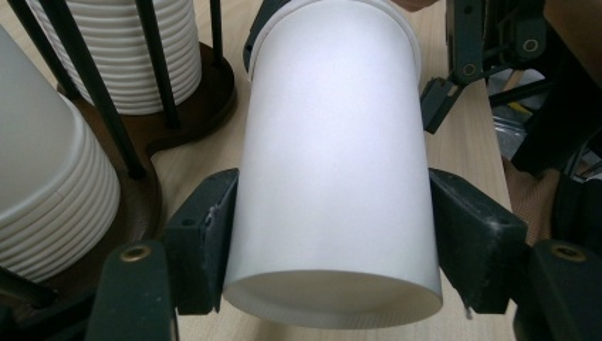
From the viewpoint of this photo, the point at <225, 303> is 14.1 cm away.
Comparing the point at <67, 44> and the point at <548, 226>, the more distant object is the point at <548, 226>.
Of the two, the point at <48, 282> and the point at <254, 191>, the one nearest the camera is the point at <254, 191>.
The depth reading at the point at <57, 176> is 10.5 cm.
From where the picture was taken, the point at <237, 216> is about 7.6 cm away.
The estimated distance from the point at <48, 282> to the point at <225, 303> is 7.1 cm.
